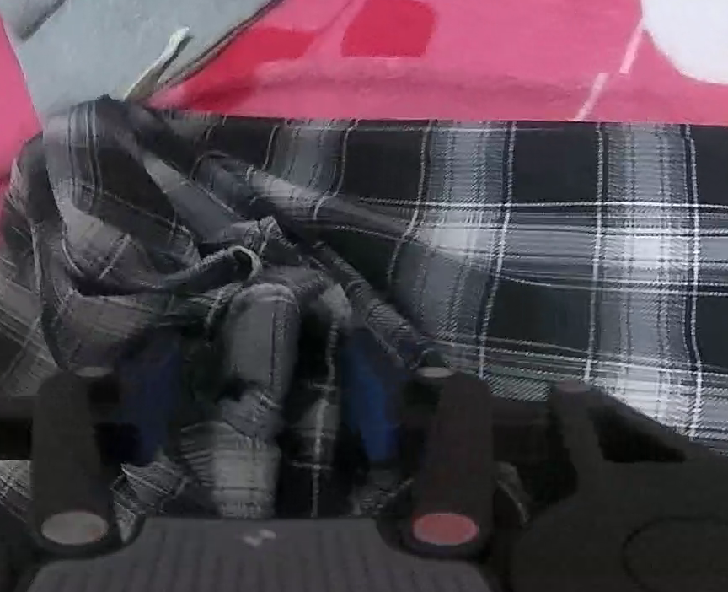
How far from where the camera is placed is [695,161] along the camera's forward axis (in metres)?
0.193

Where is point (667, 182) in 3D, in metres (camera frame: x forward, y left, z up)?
(0.194, -0.105, 0.035)

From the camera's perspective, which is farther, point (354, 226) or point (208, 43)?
point (208, 43)

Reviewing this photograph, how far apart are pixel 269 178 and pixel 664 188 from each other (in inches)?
6.00

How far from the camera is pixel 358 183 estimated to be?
23.9 cm

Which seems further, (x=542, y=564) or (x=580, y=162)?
(x=580, y=162)

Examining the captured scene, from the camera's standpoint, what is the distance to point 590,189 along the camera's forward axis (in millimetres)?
204

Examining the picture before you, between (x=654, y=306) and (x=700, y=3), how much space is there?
0.140m

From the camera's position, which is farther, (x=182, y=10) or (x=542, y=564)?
(x=182, y=10)

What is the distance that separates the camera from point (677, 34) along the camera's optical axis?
0.221 meters

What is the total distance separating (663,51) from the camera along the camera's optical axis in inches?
8.71

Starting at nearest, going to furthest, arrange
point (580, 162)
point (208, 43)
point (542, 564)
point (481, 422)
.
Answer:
point (542, 564) → point (481, 422) → point (580, 162) → point (208, 43)

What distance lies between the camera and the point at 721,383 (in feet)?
0.544

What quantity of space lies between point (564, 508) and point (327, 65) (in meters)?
0.258

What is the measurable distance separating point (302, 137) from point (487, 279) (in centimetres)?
10.1

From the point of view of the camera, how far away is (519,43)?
251 mm

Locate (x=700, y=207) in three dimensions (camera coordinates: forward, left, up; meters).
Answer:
(0.187, -0.114, 0.025)

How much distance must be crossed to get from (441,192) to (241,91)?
0.132 m

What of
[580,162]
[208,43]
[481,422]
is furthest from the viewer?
[208,43]

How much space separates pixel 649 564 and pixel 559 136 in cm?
18.5

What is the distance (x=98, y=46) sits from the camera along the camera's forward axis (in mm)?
338

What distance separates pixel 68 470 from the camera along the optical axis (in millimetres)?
65

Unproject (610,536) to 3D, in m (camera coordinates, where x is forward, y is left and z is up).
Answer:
(0.061, -0.027, -0.027)
